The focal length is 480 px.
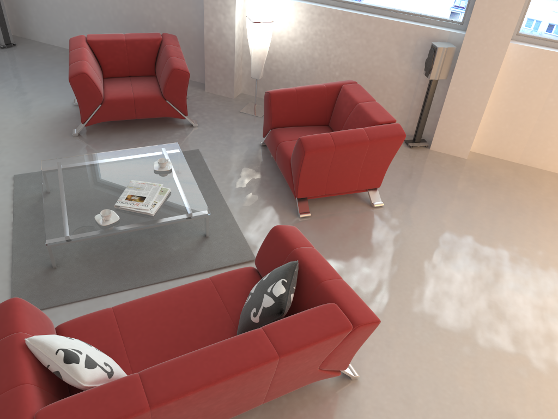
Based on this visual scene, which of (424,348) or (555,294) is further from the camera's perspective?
(555,294)

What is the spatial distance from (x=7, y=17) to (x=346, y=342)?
21.4 feet

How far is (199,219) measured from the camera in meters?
4.05

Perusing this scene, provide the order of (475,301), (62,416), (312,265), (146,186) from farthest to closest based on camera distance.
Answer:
(146,186), (475,301), (312,265), (62,416)

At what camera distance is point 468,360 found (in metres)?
3.15

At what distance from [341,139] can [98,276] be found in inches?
84.4

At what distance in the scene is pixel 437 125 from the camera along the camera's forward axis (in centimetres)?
513

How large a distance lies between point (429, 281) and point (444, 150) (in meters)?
2.07

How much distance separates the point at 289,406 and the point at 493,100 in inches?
149

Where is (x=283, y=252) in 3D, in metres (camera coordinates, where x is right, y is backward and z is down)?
(0.03, -2.88, 0.26)

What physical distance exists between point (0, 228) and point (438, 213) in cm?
369

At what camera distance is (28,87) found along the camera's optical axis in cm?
576

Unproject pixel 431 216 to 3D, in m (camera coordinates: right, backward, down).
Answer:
(1.37, -4.34, 0.07)

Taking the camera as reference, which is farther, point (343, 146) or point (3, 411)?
point (343, 146)

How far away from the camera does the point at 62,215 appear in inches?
139

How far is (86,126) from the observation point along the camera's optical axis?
194 inches

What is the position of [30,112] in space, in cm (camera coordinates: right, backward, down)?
(-272, -528, -106)

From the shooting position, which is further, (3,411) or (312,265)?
(312,265)

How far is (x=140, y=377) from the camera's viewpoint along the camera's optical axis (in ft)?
6.80

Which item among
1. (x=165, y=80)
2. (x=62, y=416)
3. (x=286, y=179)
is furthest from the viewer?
(x=165, y=80)

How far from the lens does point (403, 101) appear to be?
17.5ft

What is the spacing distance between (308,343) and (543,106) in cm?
393

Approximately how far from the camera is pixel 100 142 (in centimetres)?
491
